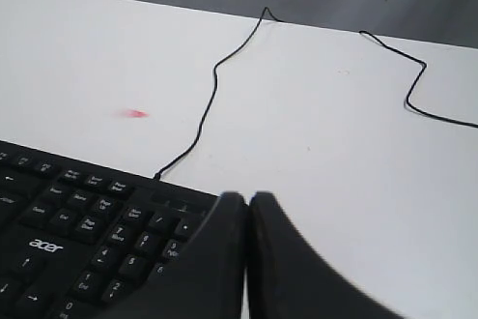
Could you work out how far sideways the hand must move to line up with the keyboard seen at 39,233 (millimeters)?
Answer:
left: 126 millimeters
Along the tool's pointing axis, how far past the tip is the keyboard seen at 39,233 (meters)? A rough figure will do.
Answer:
0.16 meters
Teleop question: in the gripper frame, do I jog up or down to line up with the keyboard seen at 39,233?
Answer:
down
